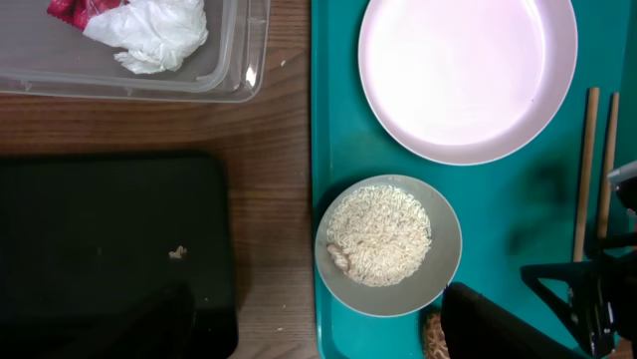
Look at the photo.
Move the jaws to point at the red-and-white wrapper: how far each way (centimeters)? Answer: left by 13.0 centimetres and up by 7.2 centimetres
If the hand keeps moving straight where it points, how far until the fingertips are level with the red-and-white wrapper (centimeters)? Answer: 18.7 centimetres
